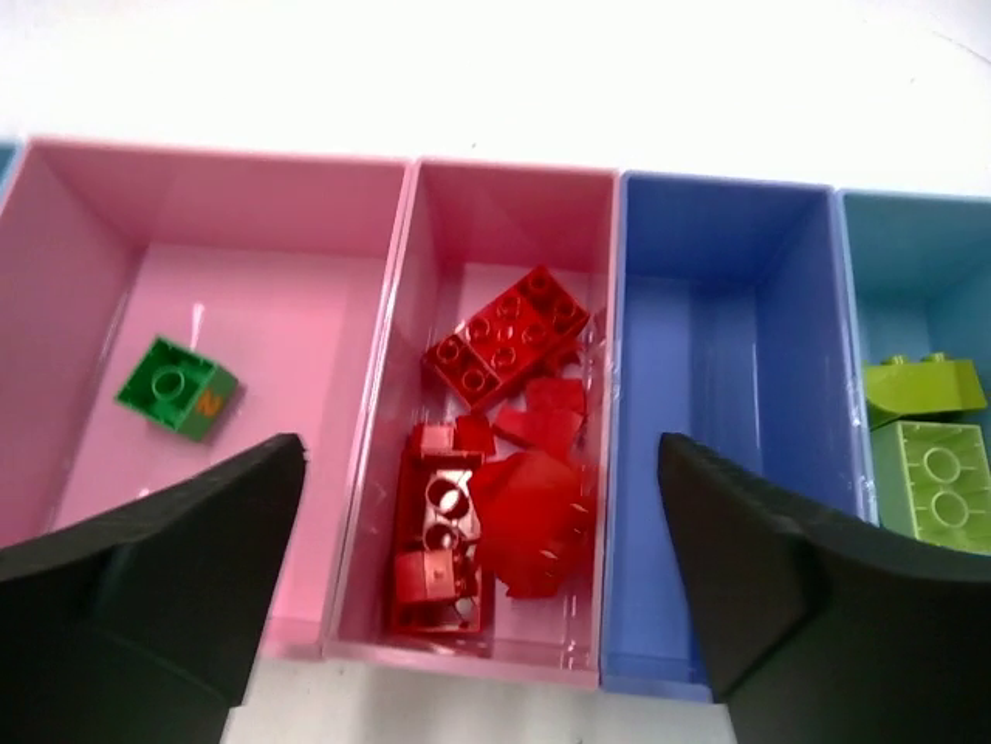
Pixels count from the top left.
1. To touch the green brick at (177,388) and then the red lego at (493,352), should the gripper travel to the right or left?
right
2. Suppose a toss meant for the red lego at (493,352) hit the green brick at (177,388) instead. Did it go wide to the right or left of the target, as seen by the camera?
left
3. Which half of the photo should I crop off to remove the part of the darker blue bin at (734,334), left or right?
right
